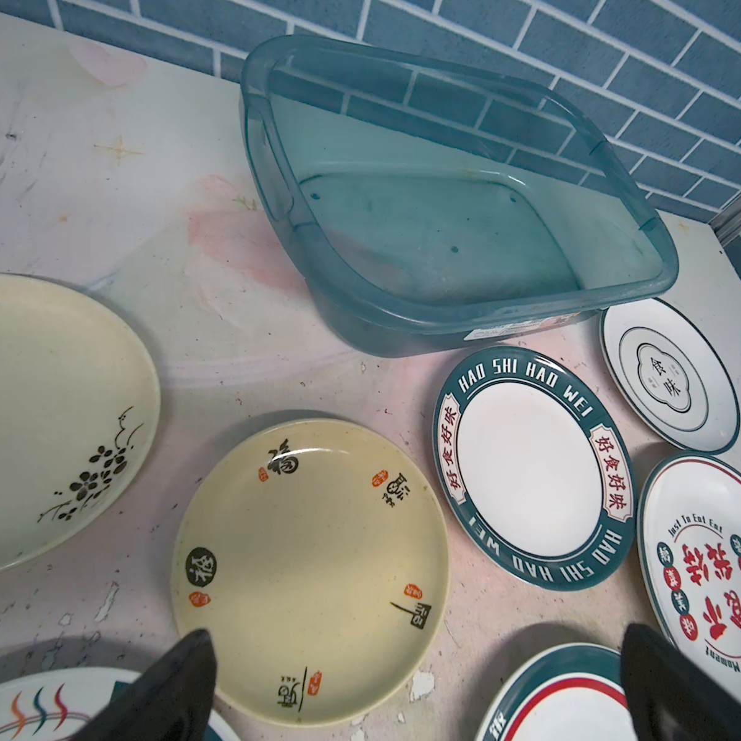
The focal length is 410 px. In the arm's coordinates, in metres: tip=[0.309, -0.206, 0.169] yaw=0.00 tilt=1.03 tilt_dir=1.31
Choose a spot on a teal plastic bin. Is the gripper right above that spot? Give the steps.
Teal plastic bin: at (462, 217)
Spot straight below the gripper: (301, 640)
Error right in the picture ≈ 0.115 m
Error up in the picture ≈ 0.355 m
Picture right, in the arm's axes = (cos(yaw), sin(yaw)) = (cos(0.00), sin(0.00)) = (1.000, 0.000)
Picture up, in the arm's axes = (-sin(yaw), cos(yaw)) = (0.000, 1.000)
Move = error right × picture right + error up × picture up = 0.115 × (1.000, 0.000) + 0.355 × (0.000, 1.000) = (0.115, 0.355) m
New position = tip + move = (0.309, -0.206) + (0.115, 0.355) = (0.424, 0.149) m
Distance to move = √(0.115² + 0.355²) = 0.373 m
Lined up (within 0.02 m)? 0.373 ≥ 0.02, so no
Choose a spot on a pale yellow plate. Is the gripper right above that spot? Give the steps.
Pale yellow plate: at (310, 554)
Spot straight below the gripper: (301, 640)
Error right in the picture ≈ 0.000 m
Error up in the picture ≈ 0.041 m
Picture right, in the arm's axes = (cos(yaw), sin(yaw)) = (cos(0.00), sin(0.00)) = (1.000, 0.000)
Picture up, in the arm's axes = (-sin(yaw), cos(yaw)) = (0.000, 1.000)
Move = error right × picture right + error up × picture up = 0.000 × (1.000, 0.000) + 0.041 × (0.000, 1.000) = (0.000, 0.041) m
New position = tip + move = (0.309, -0.206) + (0.000, 0.041) = (0.309, -0.165) m
Distance to move = √(0.000² + 0.041²) = 0.041 m
Lined up (within 0.02 m)? 0.041 ≥ 0.02, so no
